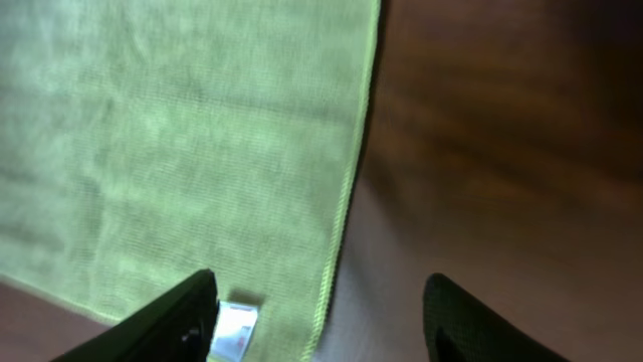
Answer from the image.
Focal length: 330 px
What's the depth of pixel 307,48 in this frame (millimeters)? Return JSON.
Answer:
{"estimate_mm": 172}
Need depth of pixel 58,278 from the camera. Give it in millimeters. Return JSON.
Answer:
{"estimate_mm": 211}
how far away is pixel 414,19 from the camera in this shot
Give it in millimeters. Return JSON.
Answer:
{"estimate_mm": 160}
